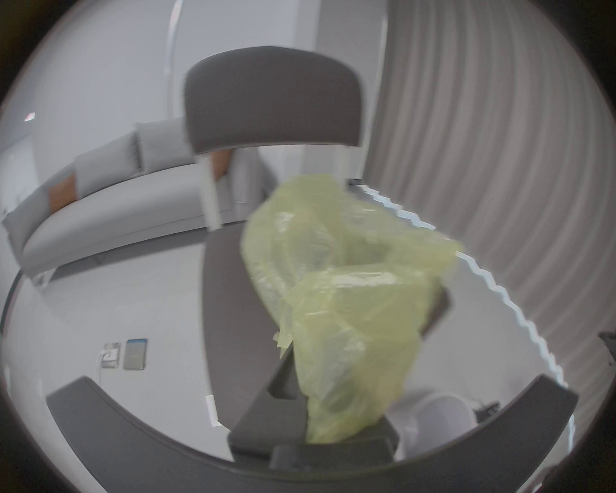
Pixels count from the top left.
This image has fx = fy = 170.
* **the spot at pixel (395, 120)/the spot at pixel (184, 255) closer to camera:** the spot at pixel (184, 255)
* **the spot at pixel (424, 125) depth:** 42.8 inches
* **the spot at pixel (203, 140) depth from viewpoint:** 9.4 inches
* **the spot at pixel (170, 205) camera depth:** 28.0 inches
